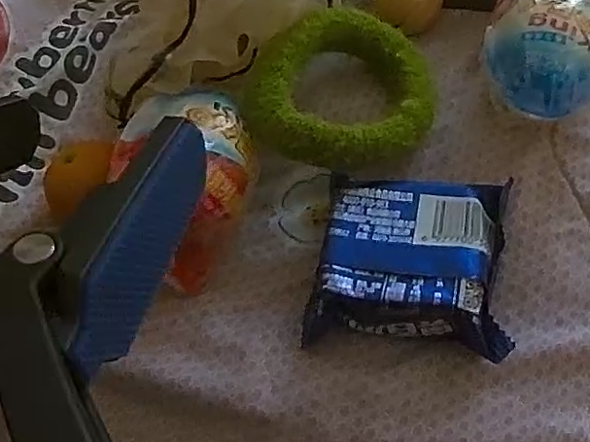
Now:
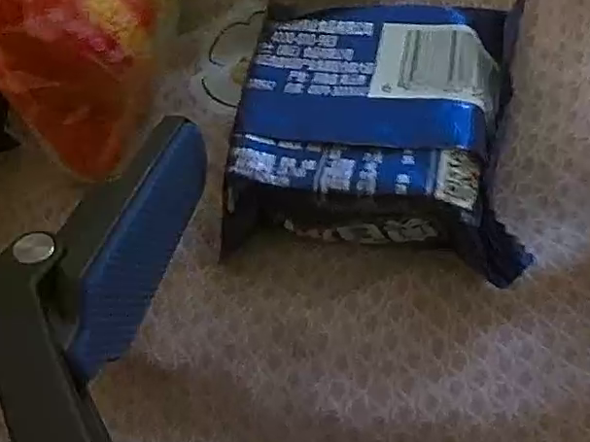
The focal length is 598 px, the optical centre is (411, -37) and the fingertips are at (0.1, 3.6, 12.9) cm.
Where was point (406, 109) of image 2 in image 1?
[437, 252]
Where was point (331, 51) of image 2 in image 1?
[385, 211]
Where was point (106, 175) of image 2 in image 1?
[200, 289]
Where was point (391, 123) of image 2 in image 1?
[428, 261]
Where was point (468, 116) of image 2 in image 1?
[477, 257]
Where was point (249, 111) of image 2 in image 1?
[332, 249]
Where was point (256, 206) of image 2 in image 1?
[333, 311]
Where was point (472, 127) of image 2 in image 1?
[480, 264]
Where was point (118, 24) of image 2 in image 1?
[222, 192]
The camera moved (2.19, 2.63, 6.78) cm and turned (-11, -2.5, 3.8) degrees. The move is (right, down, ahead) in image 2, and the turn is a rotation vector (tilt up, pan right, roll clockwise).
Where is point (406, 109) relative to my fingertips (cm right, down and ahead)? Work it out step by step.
In image 1: (437, 252)
Lens distortion: too large to triangulate
Estimated depth ~ 11.7 cm
Right of the camera = (x - centre x) * depth / focal length = (406 - 411) * 11.7 / 598 = -0.1 cm
Down from the camera = (y - centre y) * depth / focal length = (109 - (-37)) * 11.7 / 598 = 2.9 cm
Offset = (right, down, depth) - fingertips = (-0.1, 2.9, 11.7) - (0.1, 3.6, 12.9) = (-0.2, -0.7, -1.2) cm
Between the fingers? maybe
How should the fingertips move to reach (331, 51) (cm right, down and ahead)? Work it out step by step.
In image 1: (385, 211)
Lens distortion: large, but it has little effect on this depth
With the camera's turn undone = (385, 211) rotated by (11, 2.5, -3.8) degrees = (424, 85)
Disparity in x = 424 - 331 = 93 px
Pixels from centre = 424 - 411 = 13 px
Depth = (focal length * move right - pixels from centre * move ahead) / disparity = (598 * 2.19 - 13 * 6.78) / 93 = (1309.62 - 88.14) / 93 = 1221.48 / 93 = 13.1 cm
Right of the camera = (x - centre x) * depth / focal length = (331 - 411) * 13.1 / 598 = -1.8 cm
Down from the camera = (y - centre y) * depth / focal length = (51 - (-37)) * 13.1 / 598 = 1.9 cm
Offset = (right, down, depth) - fingertips = (-1.8, 1.9, 13.1) - (0.1, 3.6, 12.9) = (-1.9, -1.7, 0.2) cm
Between the fingers? maybe
